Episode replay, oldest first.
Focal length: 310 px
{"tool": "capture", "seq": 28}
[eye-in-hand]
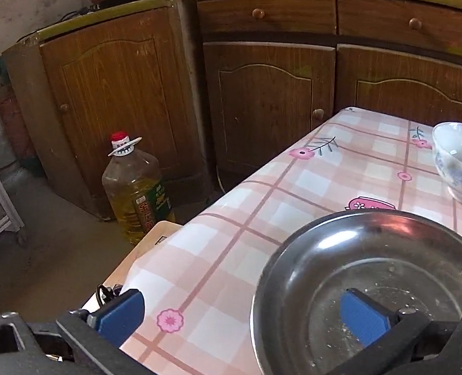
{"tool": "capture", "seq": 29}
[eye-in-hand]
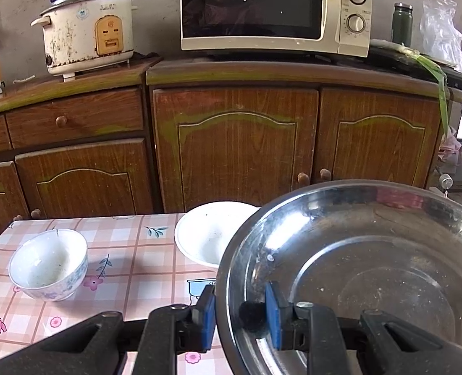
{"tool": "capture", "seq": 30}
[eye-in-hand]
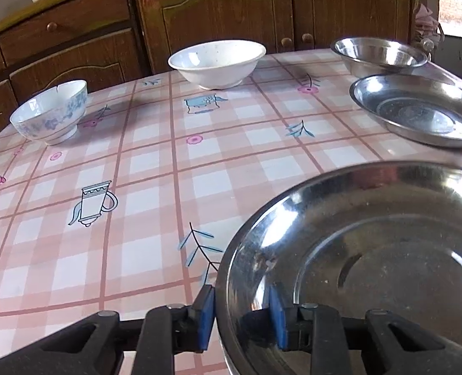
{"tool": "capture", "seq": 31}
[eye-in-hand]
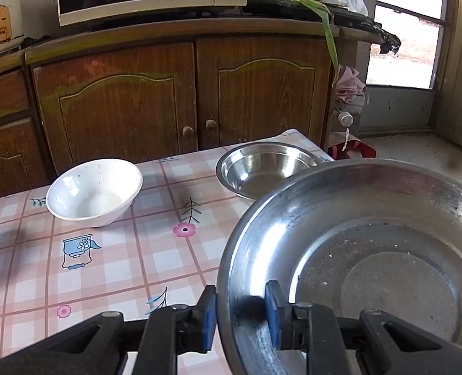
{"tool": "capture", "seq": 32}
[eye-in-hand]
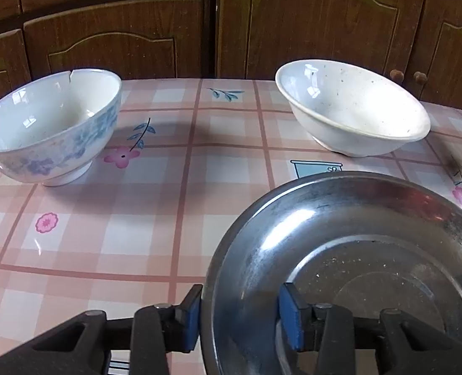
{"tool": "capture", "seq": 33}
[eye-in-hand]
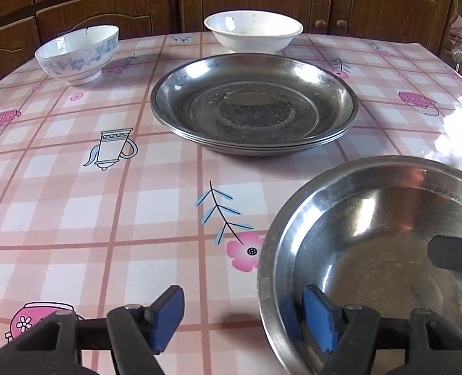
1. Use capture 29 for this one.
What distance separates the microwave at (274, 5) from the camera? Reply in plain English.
The distance between the lens and the microwave at (274, 5) is 641 millimeters.
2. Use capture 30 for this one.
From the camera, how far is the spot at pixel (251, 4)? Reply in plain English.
Along the camera's viewing axis, the spot at pixel (251, 4) is 680 millimeters out.
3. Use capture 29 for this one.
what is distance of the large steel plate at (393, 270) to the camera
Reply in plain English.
The distance between the lens and the large steel plate at (393, 270) is 184 millimeters.
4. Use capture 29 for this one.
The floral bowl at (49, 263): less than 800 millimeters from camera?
Yes.
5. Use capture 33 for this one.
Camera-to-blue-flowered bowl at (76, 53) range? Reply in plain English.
The distance between the lens and the blue-flowered bowl at (76, 53) is 345 millimeters.
